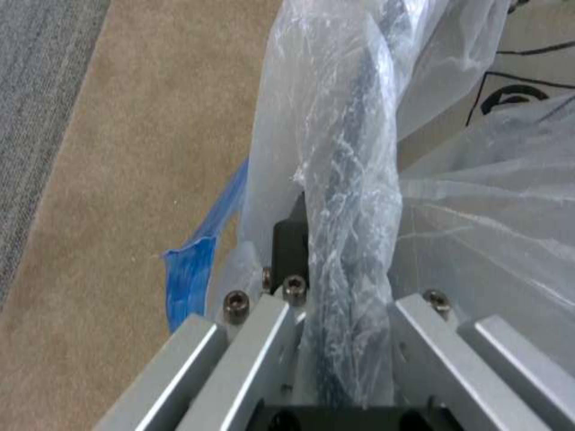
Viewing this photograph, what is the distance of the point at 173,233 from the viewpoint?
45.4 cm

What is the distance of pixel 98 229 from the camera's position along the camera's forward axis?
43.8 cm

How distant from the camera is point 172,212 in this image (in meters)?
0.47

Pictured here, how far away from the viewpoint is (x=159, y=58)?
56.3cm

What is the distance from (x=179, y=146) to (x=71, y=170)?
16.9 centimetres

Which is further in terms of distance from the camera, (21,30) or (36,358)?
(21,30)

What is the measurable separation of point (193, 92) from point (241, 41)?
0.444ft

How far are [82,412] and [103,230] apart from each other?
0.19 m

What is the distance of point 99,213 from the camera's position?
0.45m

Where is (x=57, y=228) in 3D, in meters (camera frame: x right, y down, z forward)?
(-0.340, 0.014, 0.429)

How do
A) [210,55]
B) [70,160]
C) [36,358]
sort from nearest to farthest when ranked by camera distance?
[36,358] < [70,160] < [210,55]

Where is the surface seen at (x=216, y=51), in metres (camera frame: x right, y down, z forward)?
(-0.141, -0.250, 0.585)

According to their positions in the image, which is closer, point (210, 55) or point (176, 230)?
point (176, 230)

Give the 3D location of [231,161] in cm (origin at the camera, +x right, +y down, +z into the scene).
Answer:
(-9.8, -7.3, 52.1)

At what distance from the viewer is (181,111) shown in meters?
0.54

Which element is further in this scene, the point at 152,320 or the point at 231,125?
the point at 231,125

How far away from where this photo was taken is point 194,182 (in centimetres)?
49.7

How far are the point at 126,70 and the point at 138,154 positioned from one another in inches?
5.70

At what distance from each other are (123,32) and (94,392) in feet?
1.62

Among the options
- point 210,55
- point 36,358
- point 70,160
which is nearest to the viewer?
point 36,358

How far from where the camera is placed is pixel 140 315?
0.41 metres

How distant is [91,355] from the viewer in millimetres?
391

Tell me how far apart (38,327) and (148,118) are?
292mm
